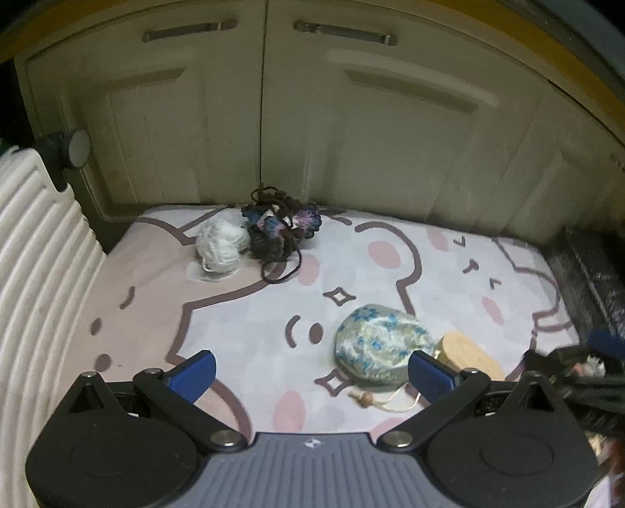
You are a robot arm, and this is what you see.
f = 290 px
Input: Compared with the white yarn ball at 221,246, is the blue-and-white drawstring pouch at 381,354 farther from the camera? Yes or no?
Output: No.
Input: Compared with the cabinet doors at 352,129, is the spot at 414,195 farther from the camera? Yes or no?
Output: Yes.
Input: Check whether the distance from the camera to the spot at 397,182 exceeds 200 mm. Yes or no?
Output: Yes.
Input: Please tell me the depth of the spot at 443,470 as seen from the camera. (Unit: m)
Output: 0.047 m.
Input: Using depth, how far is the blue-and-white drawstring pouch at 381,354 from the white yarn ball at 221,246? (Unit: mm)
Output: 200 mm.
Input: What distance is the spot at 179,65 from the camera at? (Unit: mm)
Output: 230 mm.
